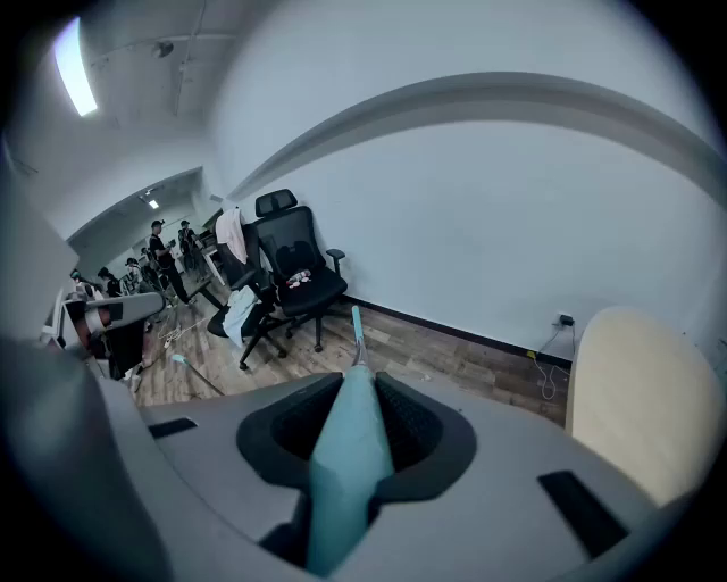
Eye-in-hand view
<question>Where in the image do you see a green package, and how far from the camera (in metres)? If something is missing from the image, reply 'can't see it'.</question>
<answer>can't see it</answer>
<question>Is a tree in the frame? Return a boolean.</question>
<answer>False</answer>
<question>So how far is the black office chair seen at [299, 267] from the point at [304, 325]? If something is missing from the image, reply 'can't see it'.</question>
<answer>Best guess: 0.6m.</answer>
